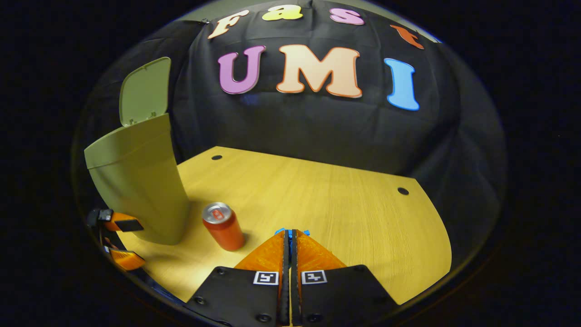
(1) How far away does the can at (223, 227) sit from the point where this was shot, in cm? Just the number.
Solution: 19.3
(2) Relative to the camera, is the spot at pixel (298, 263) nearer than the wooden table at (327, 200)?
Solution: Yes.
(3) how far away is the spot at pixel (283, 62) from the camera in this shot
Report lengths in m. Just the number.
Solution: 0.471
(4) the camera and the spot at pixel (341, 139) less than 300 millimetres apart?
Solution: No.
